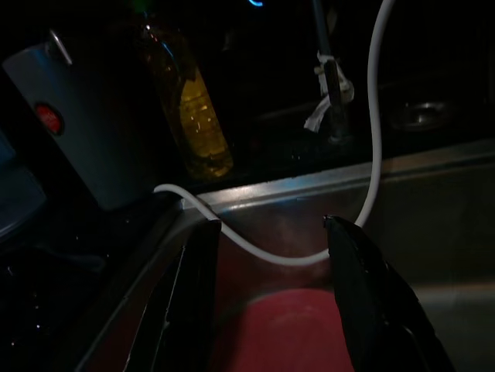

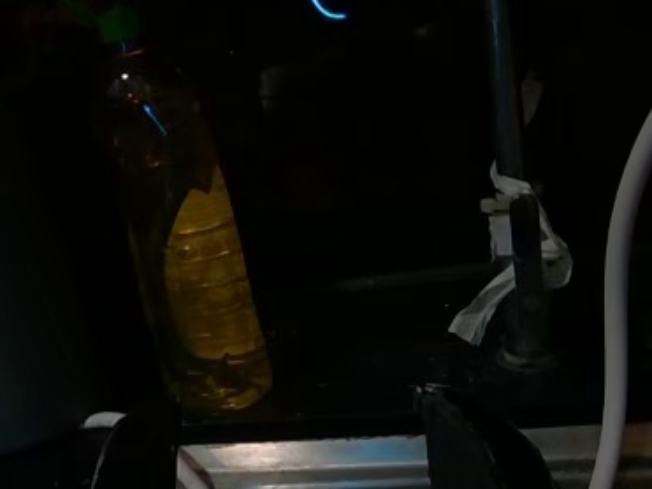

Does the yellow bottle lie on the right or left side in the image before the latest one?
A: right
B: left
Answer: B
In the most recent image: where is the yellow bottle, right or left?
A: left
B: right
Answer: A
